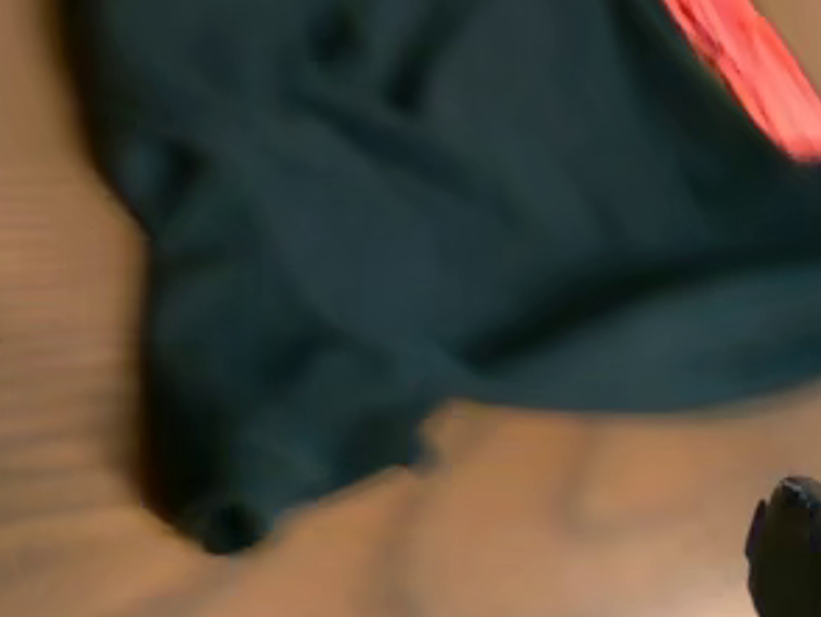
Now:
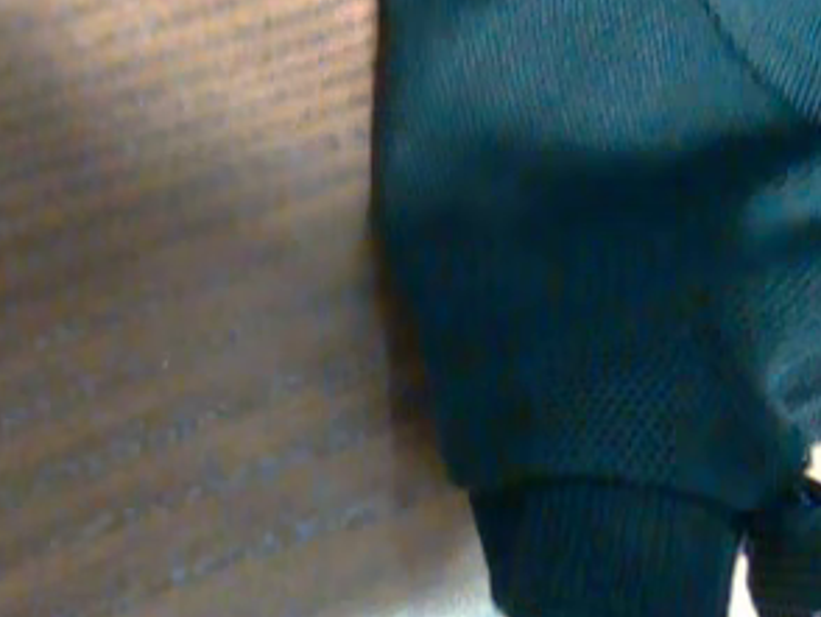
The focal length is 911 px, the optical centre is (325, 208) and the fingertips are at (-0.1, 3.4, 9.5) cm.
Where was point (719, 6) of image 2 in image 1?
[298, 285]
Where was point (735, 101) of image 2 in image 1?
[292, 324]
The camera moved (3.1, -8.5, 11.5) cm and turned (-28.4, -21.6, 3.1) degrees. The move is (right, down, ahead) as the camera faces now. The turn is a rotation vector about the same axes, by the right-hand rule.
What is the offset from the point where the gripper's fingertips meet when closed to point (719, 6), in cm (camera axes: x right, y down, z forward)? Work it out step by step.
Same point in image 1: (298, 285)
Lens distortion: small
Without the rotation = (298, 285) rotated by (28.4, 21.6, -3.1) degrees = (668, -216)
Shift in y = -216 − 6 = -222 px
Pixels from centre = -216 − 208 = -424 px
Depth = (focal length × move down − pixels from centre × move ahead) ÷ shift = (911 × (-8.5) − (-424) × 11.5) ÷ (-222) = (-7743.5 − (-4876)) ÷ (-222) = -2867.5 ÷ (-222) = 12.9 cm
Right of the camera = (x − centre x) × depth ÷ focal length = (719 − 325) × 12.9 ÷ 911 = 5.6 cm
Down from the camera = (y − centre y) × depth ÷ focal length = (6 − 208) × 12.9 ÷ 911 = -2.9 cm
Offset = (right, down, depth) − fingertips = (5.6, -2.9, 12.9) − (-0.1, 3.4, 9.5) = (5.7, -6.3, 3.4) cm
If I closed now, would that point be between the fingertips? no
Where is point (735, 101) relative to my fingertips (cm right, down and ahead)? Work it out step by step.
Same point in image 1: (292, 324)
Lens distortion: small
Without the rotation = (292, 324) rotated by (28.4, 21.6, -3.1) degrees = (659, -167)
Shift in y = -167 − 101 = -268 px
Pixels from centre = -167 − 208 = -375 px
Depth = (focal length × move down − pixels from centre × move ahead) ÷ shift = (911 × (-8.5) − (-375) × 11.5) ÷ (-268) = (-7743.5 − (-4312.5)) ÷ (-268) = -3431 ÷ (-268) = 12.8 cm
Right of the camera = (x − centre x) × depth ÷ focal length = (735 − 325) × 12.8 ÷ 911 = 5.8 cm
Down from the camera = (y − centre y) × depth ÷ focal length = (101 − 208) × 12.8 ÷ 911 = -1.5 cm
Offset = (right, down, depth) − fingertips = (5.8, -1.5, 12.8) − (-0.1, 3.4, 9.5) = (5.9, -4.9, 3.3) cm
If I closed now, would that point be between the fingertips? no
